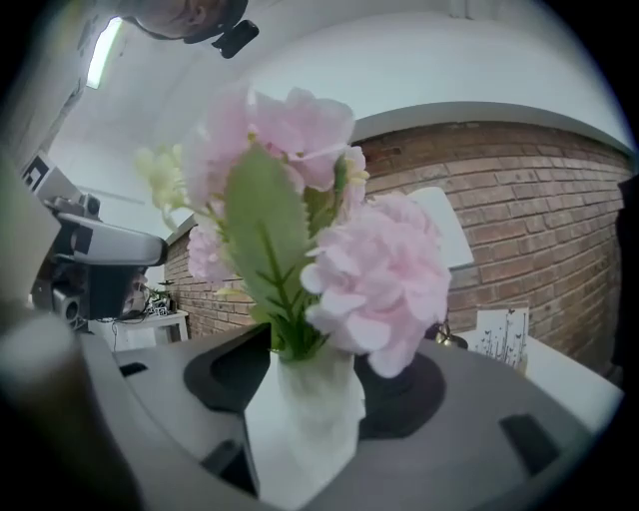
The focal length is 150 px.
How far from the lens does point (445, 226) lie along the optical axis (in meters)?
0.24

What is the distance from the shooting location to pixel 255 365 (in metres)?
0.07

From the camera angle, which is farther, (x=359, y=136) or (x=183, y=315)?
(x=183, y=315)

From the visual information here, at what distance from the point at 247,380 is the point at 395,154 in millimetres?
654

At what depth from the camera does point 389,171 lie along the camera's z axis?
0.45 meters

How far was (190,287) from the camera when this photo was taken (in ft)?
3.25

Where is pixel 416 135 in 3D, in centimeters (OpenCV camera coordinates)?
(37.7, -44.2, 40.1)

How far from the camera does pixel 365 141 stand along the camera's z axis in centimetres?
48.3

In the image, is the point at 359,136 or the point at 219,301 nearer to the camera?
the point at 359,136

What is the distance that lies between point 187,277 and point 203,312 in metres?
0.38

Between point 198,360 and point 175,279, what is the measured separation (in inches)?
69.36

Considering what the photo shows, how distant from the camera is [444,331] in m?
0.26

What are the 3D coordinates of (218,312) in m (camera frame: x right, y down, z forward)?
(-0.573, 0.343, 0.788)

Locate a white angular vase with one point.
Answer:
[305,420]

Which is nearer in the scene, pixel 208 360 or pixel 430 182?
pixel 208 360

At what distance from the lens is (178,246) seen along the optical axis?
1.19 meters

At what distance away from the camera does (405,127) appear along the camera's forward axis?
37.8cm

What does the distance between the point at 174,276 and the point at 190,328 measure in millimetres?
591
